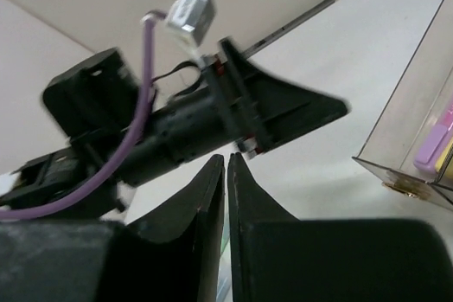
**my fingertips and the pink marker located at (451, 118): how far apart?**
Around 0.263 m

